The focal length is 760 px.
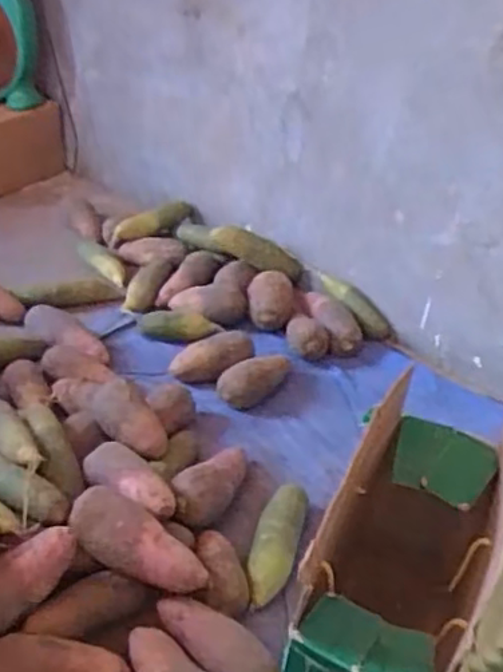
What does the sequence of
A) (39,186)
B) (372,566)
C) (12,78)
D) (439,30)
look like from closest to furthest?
(372,566)
(439,30)
(12,78)
(39,186)

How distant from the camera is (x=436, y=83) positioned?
1.242 meters

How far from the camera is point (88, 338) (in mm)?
1276

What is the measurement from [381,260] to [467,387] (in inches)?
11.04

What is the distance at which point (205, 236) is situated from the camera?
4.943 feet

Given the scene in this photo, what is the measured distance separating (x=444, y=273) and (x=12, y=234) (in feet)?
2.791

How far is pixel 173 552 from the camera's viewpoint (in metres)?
0.896

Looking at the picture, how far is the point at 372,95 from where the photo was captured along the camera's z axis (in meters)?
1.327

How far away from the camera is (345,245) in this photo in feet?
4.758

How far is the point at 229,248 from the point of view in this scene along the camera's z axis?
1.502 m

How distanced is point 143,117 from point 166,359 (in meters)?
0.536

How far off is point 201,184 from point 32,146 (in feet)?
1.275

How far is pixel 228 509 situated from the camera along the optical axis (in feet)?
3.596

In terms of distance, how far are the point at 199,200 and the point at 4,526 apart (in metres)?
0.933

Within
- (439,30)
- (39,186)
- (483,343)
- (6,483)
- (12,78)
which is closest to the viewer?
(6,483)

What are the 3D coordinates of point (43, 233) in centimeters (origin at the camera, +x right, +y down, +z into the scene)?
(-42.9, -21.1, 155.4)

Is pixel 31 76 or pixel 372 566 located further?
pixel 31 76

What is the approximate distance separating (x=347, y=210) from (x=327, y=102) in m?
0.198

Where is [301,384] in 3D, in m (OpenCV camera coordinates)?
(0.089, 0.087, 1.345)

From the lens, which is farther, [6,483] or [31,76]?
[31,76]

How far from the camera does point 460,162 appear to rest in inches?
50.15

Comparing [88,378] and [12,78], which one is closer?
[88,378]

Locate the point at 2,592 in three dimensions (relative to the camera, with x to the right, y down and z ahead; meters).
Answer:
(-0.290, 0.297, 0.860)
